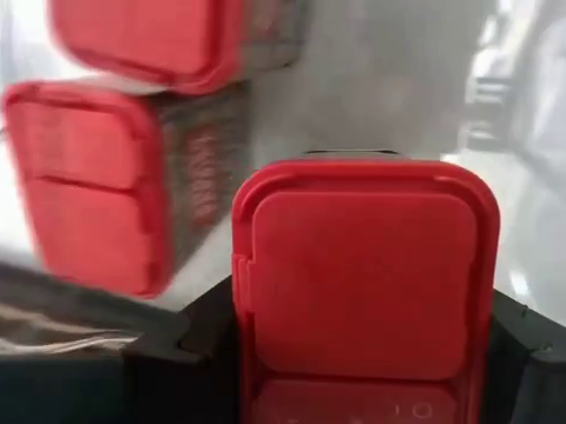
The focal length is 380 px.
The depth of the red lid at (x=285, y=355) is 7.2 centimetres.
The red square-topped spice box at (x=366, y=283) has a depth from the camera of 6.8 centimetres.
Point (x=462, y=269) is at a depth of 6.5 centimetres.
